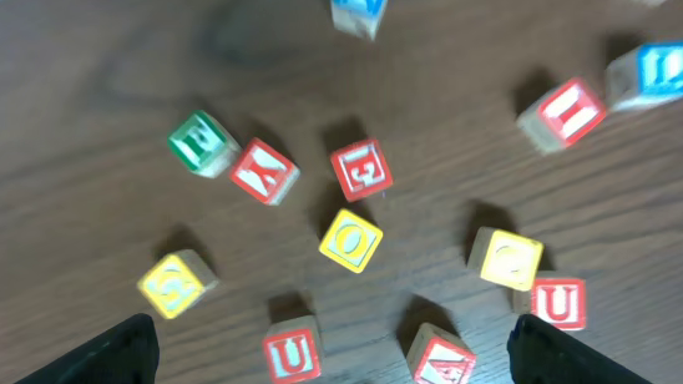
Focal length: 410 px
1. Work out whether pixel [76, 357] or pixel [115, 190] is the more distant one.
Pixel [115, 190].
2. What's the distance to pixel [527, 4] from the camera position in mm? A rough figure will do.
281 mm.
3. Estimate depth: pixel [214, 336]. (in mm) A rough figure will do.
274 mm.
